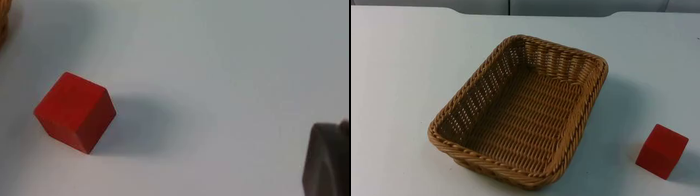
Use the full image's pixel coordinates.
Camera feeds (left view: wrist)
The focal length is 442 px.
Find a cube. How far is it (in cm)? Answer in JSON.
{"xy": [75, 111], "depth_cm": 39.3}
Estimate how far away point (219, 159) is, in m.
0.40
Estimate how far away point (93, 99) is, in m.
0.40
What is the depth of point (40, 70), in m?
0.49
